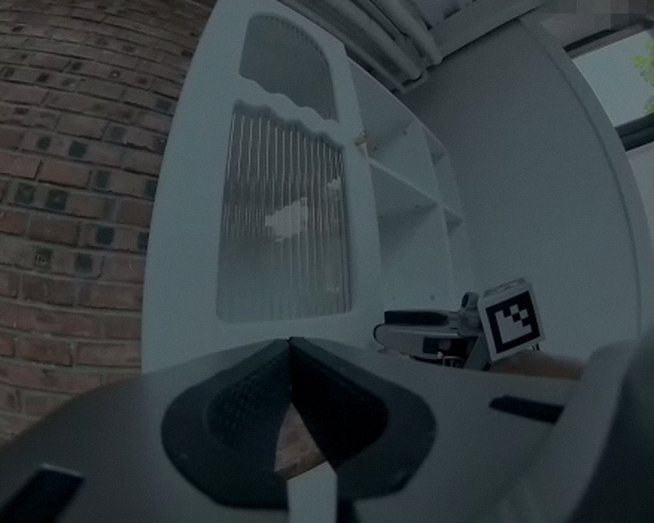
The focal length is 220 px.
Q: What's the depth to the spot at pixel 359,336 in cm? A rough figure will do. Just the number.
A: 30
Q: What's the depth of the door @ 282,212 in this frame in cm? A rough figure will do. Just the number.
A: 24
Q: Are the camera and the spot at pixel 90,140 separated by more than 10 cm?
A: yes
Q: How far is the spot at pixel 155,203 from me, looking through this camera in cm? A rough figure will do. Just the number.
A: 15
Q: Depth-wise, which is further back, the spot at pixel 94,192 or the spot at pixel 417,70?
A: spot at pixel 417,70
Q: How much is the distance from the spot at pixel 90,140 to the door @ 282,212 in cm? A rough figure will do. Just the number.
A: 48
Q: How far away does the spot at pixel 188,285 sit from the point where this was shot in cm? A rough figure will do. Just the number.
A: 16
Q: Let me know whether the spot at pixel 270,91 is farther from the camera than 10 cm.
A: yes
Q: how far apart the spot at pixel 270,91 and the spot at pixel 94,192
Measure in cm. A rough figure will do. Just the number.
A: 40
